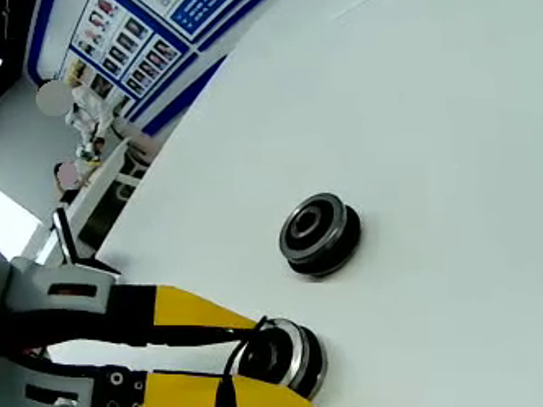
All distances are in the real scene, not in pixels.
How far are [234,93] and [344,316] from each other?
497mm

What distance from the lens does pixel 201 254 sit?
0.291 m

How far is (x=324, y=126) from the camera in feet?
0.906

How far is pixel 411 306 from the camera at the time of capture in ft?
0.426

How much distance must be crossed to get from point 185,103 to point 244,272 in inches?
133.63

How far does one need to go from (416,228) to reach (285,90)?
291 millimetres

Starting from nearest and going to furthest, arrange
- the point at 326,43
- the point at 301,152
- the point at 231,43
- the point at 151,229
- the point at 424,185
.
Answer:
the point at 424,185
the point at 301,152
the point at 326,43
the point at 151,229
the point at 231,43

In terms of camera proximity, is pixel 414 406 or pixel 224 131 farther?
pixel 224 131

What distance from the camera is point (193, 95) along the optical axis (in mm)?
3199

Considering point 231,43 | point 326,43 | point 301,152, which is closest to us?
point 301,152

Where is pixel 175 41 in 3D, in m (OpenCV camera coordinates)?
(-0.789, -1.416, 2.686)

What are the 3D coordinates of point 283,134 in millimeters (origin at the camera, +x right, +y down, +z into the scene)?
(12, -65, 323)

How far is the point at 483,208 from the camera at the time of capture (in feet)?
0.428

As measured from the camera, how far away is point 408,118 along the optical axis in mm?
204

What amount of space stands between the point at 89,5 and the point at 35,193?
2.302 metres

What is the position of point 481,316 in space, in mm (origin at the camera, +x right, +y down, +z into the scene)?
(78, 39, 105)

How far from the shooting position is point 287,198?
9.86 inches

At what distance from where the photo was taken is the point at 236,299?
0.708ft

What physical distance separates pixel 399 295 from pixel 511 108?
113mm

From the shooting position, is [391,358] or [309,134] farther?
[309,134]

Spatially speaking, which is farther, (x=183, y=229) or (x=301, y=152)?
(x=183, y=229)

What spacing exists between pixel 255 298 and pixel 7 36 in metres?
4.458

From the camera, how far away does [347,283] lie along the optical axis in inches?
6.38
